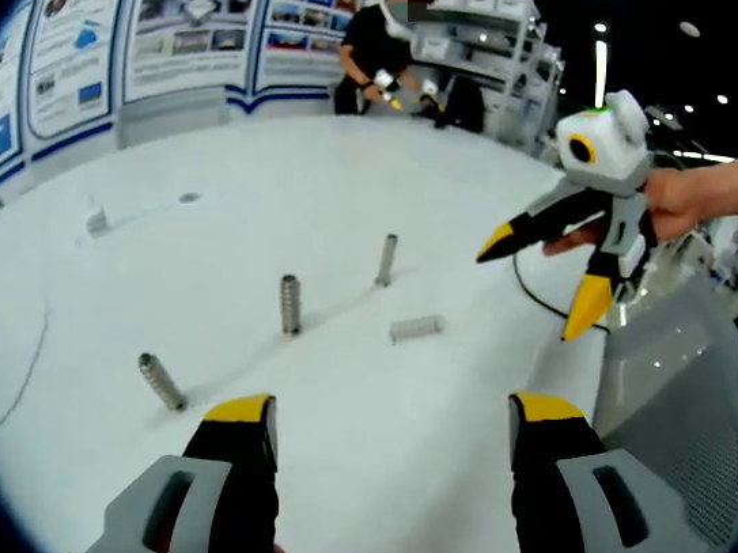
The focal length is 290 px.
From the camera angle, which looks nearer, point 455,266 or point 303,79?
point 455,266

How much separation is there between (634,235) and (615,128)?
85 mm

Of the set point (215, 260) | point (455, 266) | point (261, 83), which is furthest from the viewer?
point (261, 83)

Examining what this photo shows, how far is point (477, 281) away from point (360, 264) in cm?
14.6

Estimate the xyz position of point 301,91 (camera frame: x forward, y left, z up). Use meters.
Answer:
(2.040, 0.605, 1.555)

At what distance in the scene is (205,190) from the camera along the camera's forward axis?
42.4 centimetres

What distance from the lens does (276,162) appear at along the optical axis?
570 millimetres

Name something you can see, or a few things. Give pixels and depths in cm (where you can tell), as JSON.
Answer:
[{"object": "mesh chair", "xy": [682, 381]}, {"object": "loose spring", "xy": [413, 328], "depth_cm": 25.5}, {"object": "white table", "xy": [397, 476], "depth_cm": 15.8}]

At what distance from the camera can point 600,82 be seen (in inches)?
102.51

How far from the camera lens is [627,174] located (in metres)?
0.140

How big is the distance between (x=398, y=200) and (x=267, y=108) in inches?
81.70

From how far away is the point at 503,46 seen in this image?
250.1 centimetres

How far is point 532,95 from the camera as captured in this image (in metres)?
2.302

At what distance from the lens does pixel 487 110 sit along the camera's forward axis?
6.421 ft

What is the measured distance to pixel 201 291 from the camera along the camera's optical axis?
25.8 centimetres

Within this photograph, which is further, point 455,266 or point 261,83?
point 261,83

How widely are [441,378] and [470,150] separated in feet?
3.521

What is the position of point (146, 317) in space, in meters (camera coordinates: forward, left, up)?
(0.216, 0.216, -0.042)
